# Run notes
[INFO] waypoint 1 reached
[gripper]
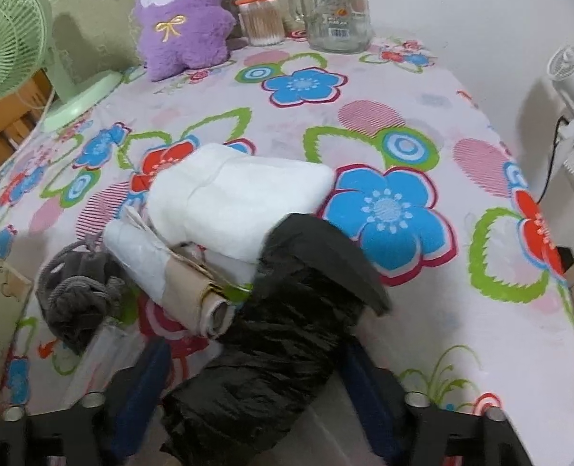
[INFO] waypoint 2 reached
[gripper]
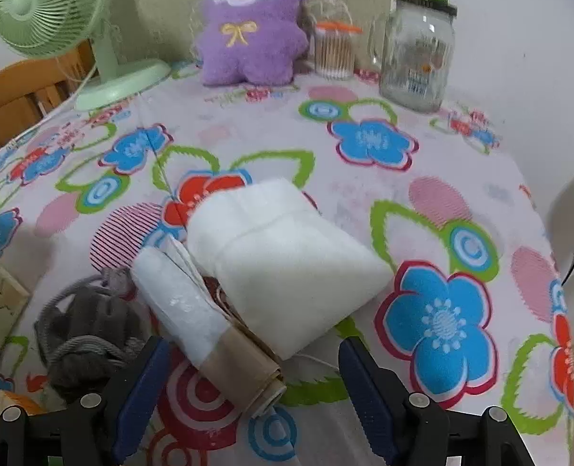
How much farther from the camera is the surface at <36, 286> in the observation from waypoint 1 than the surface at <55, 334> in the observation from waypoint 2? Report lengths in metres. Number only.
0.066

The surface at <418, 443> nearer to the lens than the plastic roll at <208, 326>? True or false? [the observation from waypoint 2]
True.

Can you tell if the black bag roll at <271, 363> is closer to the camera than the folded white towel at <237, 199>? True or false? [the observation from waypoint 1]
True.

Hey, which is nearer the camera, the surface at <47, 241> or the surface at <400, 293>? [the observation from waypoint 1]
surface at <400, 293>

